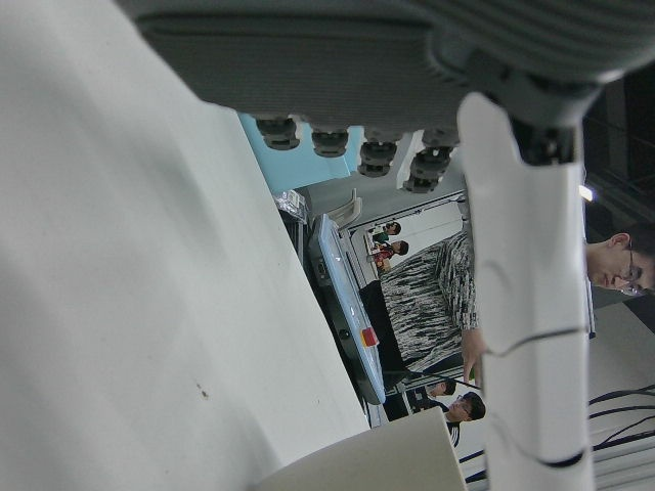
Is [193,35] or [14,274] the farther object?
[14,274]

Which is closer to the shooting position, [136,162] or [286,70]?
[286,70]

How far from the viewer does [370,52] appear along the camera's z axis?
82mm

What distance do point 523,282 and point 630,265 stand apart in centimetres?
158.9

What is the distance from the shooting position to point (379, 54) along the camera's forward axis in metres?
0.082

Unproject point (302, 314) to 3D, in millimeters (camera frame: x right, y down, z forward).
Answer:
(-27, 72, 482)

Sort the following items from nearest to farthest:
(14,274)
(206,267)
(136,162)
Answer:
1. (14,274)
2. (136,162)
3. (206,267)

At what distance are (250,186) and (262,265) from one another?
85 millimetres

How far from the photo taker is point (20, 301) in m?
0.139

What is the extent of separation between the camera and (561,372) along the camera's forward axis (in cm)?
11.3

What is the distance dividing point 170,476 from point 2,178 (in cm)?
12.3

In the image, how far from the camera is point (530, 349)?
0.361 ft

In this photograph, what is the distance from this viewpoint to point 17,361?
0.431 ft

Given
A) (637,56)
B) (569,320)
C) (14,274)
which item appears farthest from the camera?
(14,274)

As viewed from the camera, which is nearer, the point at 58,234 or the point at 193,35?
the point at 193,35

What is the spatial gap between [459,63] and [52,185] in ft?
0.488

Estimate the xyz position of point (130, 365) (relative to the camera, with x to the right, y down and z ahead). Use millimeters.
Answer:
(-76, 47, 181)

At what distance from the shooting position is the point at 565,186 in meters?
0.083

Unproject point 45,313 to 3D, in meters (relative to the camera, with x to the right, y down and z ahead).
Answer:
(-0.088, 0.022, 0.147)

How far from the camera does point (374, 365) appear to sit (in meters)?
0.760

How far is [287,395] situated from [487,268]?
0.925ft

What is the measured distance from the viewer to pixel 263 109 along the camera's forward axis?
0.099 metres
